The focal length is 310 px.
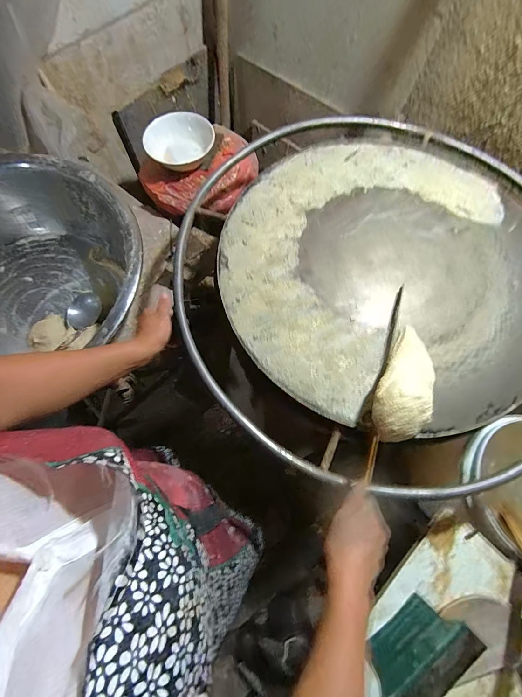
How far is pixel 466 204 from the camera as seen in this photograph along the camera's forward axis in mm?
641

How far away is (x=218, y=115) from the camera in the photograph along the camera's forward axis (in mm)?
1177

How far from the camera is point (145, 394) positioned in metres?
1.350

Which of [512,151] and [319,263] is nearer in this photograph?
[319,263]

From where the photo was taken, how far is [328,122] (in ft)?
2.444

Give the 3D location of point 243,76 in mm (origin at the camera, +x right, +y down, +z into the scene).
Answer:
(-57, -904, 1027)

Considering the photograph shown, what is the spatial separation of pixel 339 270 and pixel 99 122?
89.5 centimetres

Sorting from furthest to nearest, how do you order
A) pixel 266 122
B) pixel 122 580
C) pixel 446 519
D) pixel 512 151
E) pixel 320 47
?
pixel 266 122
pixel 320 47
pixel 512 151
pixel 446 519
pixel 122 580

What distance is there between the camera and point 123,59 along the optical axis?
0.876 m

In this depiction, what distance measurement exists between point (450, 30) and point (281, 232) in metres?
0.591

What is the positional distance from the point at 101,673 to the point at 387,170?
2.736 feet

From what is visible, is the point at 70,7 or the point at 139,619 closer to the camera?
the point at 139,619

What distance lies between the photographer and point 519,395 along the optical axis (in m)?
0.511

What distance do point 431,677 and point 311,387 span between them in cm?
51.7

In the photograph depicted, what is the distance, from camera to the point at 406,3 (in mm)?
709

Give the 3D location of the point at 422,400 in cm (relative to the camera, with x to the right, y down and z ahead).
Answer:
(23.0, 7.4, 43.9)

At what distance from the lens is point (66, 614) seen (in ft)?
0.591

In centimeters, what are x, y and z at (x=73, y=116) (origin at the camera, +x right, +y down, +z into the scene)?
(-49.1, -60.5, 80.8)

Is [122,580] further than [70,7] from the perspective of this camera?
No

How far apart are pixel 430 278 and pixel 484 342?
14.5 centimetres

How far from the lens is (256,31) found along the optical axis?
96.6 centimetres

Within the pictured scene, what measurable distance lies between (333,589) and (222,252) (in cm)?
53.8

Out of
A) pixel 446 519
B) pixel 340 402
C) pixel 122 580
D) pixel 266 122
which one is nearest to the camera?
pixel 122 580
